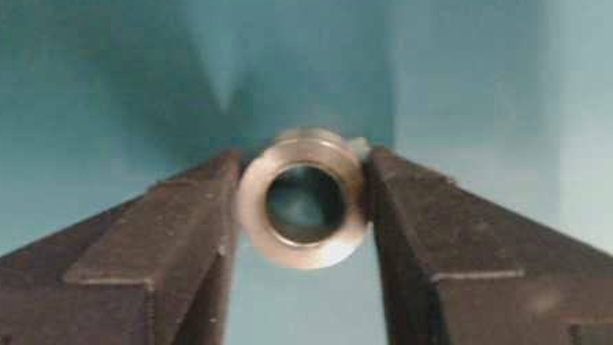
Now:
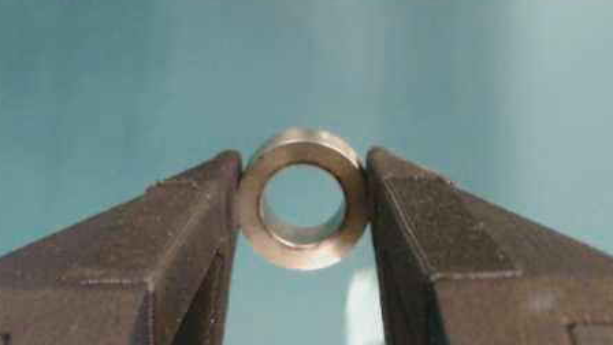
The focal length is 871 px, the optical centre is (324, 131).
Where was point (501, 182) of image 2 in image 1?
[580, 37]
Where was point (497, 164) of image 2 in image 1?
[574, 12]
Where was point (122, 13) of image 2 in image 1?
out of view
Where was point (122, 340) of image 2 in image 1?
on the gripper
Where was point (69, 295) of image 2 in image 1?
on the gripper
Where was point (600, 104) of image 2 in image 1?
out of view
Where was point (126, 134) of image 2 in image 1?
[38, 32]
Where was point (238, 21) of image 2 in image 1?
out of view
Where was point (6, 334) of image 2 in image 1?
on the gripper
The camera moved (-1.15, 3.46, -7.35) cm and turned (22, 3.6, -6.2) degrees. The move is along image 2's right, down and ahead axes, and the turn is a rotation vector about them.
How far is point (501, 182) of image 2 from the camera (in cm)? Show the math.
Same point in image 1: (580, 37)
Lens distortion: small
Without the rotation = (580, 37) rotated by (-22, -3.6, 6.2) degrees = (520, 403)
Disparity in y = 403 - 182 = 221 px
Pixels from centre = 403 - 131 = 272 px
Depth = (focal length · move down - pixels from centre · move ahead) / disparity = (871 · 3.46 - 272 · (-7.35)) / 221 = (3013.66 - (-1999.2)) / 221 = 5012.86 / 221 = 22.7 cm
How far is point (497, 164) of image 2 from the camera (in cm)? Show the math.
Same point in image 1: (574, 12)
Lens distortion: small
Without the rotation = (574, 12) rotated by (-22, -3.6, 6.2) degrees = (514, 376)
Disparity in y = 376 - 164 = 212 px
Pixels from centre = 376 - 131 = 245 px
Depth = (focal length · move down - pixels from centre · move ahead) / disparity = (871 · 3.46 - 245 · (-7.35)) / 212 = (3013.66 - (-1800.75)) / 212 = 4814.41 / 212 = 22.7 cm
